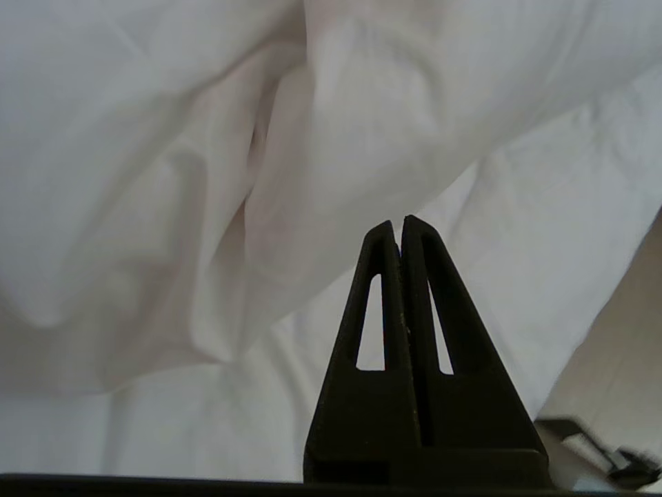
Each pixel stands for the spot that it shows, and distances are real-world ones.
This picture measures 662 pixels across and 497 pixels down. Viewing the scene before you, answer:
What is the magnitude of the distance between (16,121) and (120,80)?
1.50 inches

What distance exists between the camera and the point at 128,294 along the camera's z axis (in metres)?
0.179

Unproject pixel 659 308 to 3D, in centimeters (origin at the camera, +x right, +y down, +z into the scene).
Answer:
(95.6, 17.4, 122.8)

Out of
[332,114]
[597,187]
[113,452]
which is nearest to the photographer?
[332,114]

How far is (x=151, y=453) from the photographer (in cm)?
24.0

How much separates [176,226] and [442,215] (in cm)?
24.6

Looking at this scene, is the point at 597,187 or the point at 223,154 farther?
the point at 597,187

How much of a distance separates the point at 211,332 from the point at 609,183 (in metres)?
0.461

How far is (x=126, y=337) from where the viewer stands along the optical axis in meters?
0.187

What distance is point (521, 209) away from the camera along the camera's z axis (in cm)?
40.0

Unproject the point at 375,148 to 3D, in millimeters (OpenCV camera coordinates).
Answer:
(18, -39, 176)

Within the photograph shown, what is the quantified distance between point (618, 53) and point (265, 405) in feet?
1.169

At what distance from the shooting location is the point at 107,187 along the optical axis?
6.86 inches

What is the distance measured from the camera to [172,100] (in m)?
0.181

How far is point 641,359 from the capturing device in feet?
3.804

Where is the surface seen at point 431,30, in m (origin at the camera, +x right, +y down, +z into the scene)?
(0.041, -0.087, 0.178)

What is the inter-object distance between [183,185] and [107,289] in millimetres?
49

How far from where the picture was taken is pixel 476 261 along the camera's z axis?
0.365 meters

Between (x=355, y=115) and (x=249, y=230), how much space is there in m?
0.060

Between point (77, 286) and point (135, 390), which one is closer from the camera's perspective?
point (77, 286)

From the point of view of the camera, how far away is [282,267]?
18.4 cm

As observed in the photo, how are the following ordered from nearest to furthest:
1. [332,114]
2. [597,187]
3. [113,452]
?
[332,114]
[113,452]
[597,187]

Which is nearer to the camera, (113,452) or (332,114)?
(332,114)
